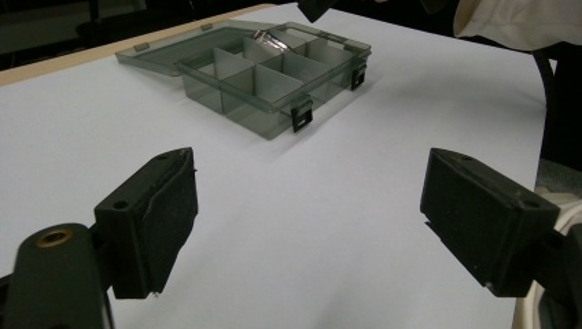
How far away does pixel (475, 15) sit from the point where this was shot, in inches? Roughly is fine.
12 in

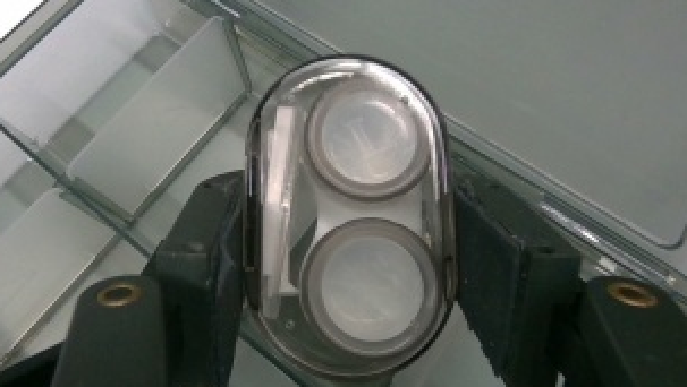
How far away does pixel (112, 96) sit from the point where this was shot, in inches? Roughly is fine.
7 in

